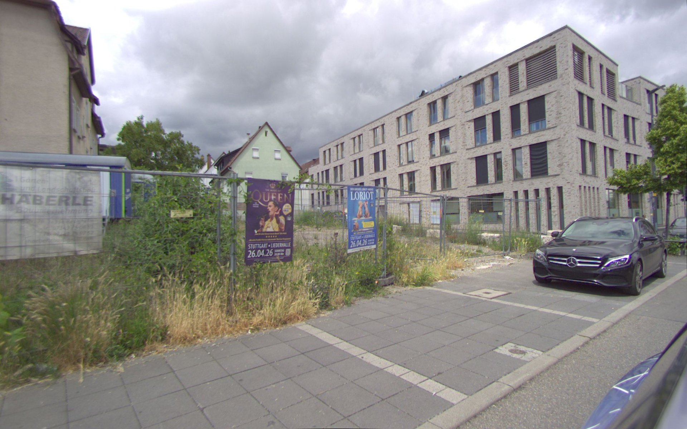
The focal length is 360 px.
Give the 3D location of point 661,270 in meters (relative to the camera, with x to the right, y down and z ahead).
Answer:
(7.64, 1.38, 8.42)

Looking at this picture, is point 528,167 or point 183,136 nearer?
point 528,167

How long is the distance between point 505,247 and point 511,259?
2845 millimetres

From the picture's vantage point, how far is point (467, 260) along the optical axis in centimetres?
1049

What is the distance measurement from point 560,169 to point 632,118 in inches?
554

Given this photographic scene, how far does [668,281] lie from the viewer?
776 centimetres

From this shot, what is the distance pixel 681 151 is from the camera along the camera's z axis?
12247 millimetres

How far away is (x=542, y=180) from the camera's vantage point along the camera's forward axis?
26.7m

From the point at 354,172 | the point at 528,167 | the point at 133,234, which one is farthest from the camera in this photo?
the point at 354,172

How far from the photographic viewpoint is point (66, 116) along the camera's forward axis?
15997mm

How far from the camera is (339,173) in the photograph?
56.0 metres

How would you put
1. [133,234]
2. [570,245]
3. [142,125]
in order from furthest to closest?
[142,125]
[570,245]
[133,234]

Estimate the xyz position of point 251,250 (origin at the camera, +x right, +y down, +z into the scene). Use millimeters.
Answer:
(-1227, 536, 4978)

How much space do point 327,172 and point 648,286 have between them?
176ft

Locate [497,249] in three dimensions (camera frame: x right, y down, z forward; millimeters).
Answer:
(6103, 1449, 13646)

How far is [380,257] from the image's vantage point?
7.25 metres

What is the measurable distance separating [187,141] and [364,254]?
1525 inches

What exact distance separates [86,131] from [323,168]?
4150cm

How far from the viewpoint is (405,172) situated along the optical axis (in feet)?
135

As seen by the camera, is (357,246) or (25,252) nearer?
(25,252)

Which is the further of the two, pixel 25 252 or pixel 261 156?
pixel 261 156

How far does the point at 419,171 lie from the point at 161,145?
2994cm

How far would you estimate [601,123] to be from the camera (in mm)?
27823
